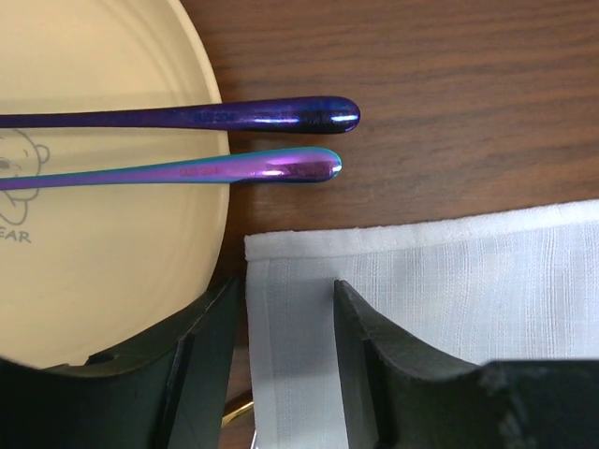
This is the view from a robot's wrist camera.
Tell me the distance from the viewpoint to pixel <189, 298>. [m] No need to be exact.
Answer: 0.13 m
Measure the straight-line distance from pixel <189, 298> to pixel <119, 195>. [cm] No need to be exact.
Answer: 5 cm
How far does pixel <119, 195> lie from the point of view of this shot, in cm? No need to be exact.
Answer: 14 cm
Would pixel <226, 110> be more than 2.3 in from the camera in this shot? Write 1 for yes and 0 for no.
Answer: 1
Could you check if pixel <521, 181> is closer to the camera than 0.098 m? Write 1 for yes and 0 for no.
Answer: 0
